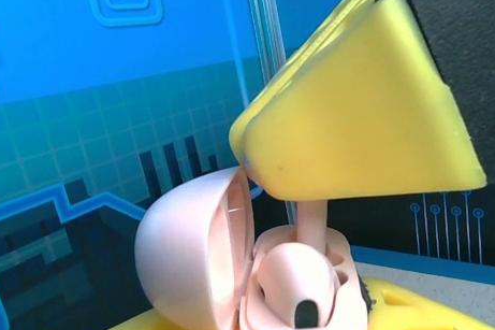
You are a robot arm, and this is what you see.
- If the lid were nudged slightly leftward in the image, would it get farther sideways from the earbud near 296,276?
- yes
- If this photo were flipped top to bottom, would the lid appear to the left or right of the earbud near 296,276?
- left
